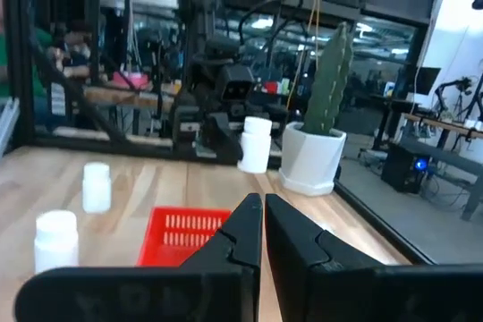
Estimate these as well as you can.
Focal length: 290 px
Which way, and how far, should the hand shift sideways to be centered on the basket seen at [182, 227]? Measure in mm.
91 millimeters left

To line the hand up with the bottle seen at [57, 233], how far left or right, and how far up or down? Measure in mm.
195 millimeters left, then 114 millimeters down

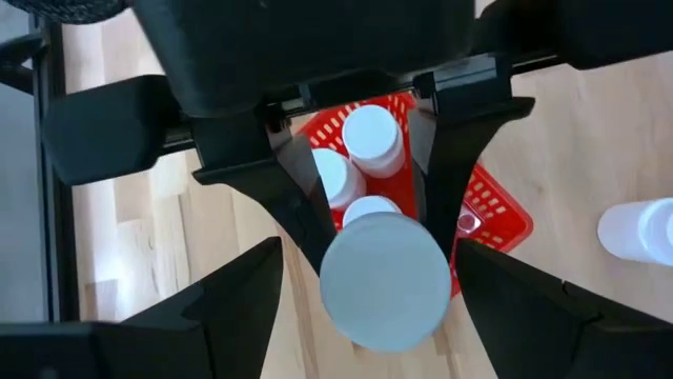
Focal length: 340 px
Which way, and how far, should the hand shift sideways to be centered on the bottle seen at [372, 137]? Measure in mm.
10 millimeters right

